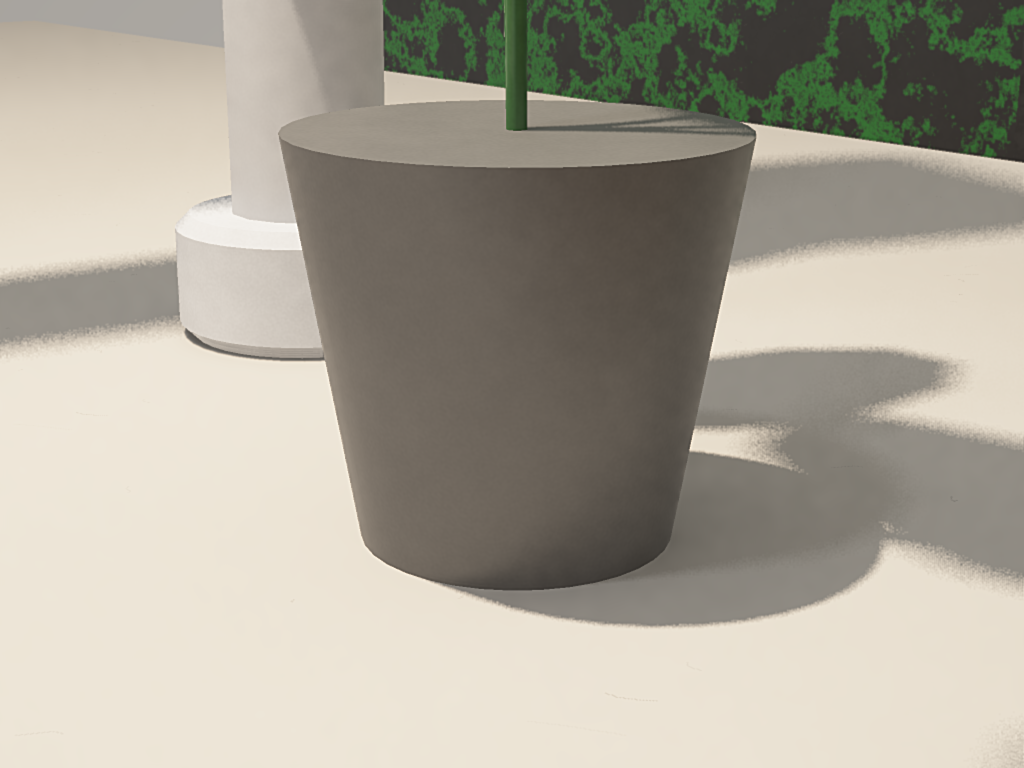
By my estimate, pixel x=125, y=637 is 28.3cm from the camera.
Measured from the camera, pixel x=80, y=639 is 28.2cm away.
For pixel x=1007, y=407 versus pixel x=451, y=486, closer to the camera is pixel x=451, y=486.
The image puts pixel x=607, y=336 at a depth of 28.3cm.
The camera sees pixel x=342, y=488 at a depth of 35.4cm.
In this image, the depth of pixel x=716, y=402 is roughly 41.3cm.
